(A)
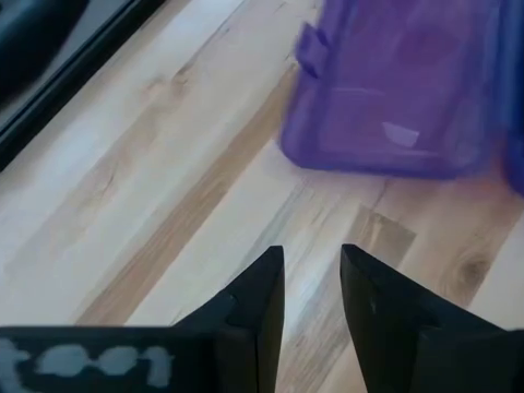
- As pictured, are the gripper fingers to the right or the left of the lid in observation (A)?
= left
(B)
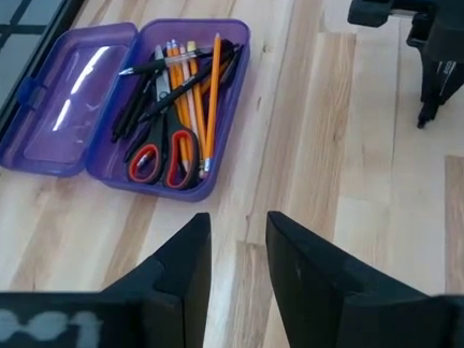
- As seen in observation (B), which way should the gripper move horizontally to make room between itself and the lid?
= right
